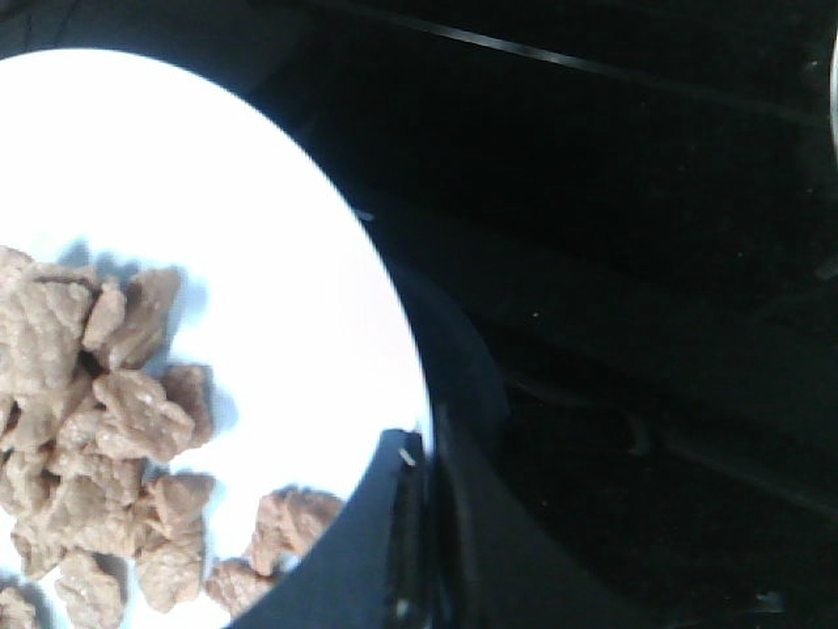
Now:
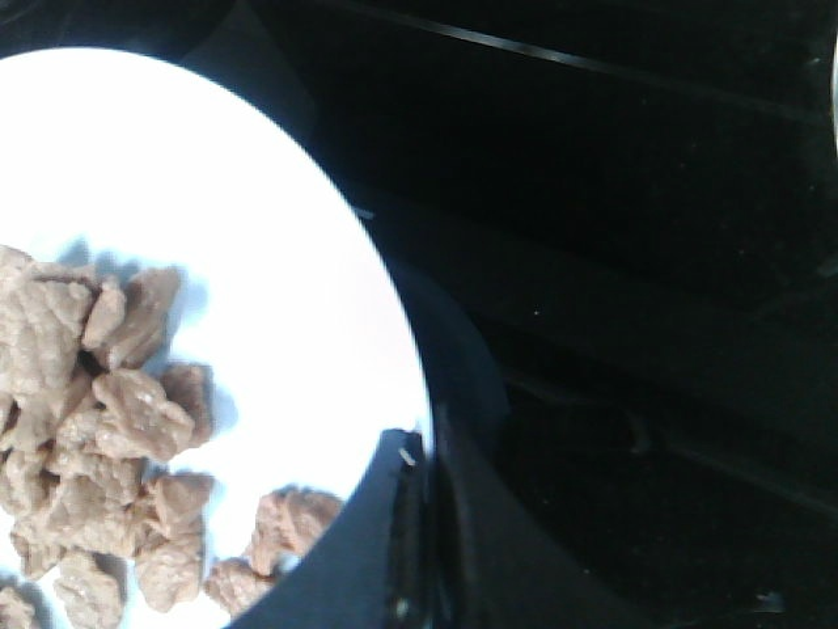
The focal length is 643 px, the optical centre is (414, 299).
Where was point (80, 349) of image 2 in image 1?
[80, 349]
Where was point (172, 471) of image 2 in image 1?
[172, 471]
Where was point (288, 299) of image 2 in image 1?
[289, 302]
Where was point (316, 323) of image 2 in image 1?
[317, 325]
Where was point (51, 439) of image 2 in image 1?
[52, 440]
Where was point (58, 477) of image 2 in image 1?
[58, 478]
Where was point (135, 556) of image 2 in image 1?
[136, 556]
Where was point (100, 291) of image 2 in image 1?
[100, 292]
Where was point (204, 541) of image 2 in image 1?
[205, 542]
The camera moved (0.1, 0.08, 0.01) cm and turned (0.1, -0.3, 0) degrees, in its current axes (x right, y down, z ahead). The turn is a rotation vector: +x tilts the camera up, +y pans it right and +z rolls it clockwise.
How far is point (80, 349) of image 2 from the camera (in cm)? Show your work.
Same point in image 1: (80, 349)
Lens distortion: small
Without the rotation = (80, 349) rotated by (-0.1, 0.3, 0) degrees = (84, 350)
Parallax in x = 84 - 80 = 4 px, too small to triangulate
Estimated depth ≈ 14.8 cm
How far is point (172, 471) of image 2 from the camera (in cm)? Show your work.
Same point in image 1: (172, 471)
Lens distortion: small
Without the rotation = (172, 471) rotated by (-0.1, 0.3, 0) degrees = (176, 472)
Parallax in x = 176 - 172 = 4 px, too small to triangulate
Estimated depth ≈ 14.9 cm
